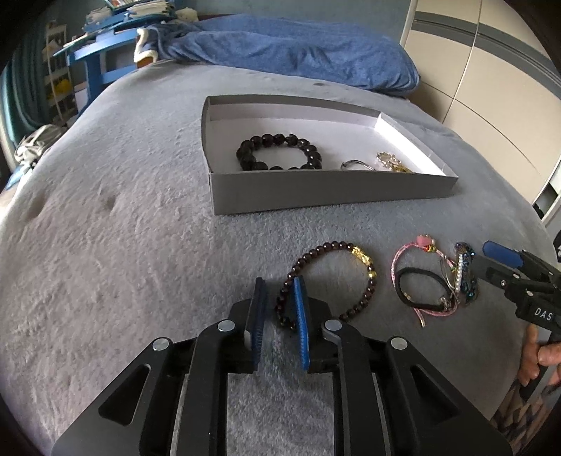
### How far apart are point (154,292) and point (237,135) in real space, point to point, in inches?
7.6 in

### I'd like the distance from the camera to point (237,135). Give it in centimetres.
23.0 cm

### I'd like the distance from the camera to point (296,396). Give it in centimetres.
8.0 cm

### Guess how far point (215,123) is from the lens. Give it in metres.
0.246 m

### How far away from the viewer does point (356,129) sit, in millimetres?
305 mm

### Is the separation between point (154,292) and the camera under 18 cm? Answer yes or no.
yes

